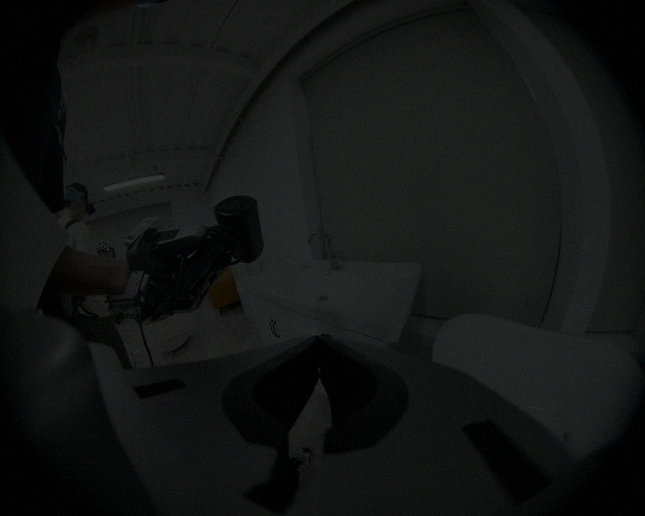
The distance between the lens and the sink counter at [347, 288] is 32.8 in.
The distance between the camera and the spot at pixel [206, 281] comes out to 7.5 in.
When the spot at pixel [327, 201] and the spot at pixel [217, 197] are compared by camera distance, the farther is the spot at pixel [217, 197].
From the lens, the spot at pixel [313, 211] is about 44.1 in away.
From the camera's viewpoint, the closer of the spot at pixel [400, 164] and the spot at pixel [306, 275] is the spot at pixel [400, 164].
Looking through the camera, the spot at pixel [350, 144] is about 33.7 in away.
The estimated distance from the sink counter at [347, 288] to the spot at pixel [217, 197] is 128.7 in.
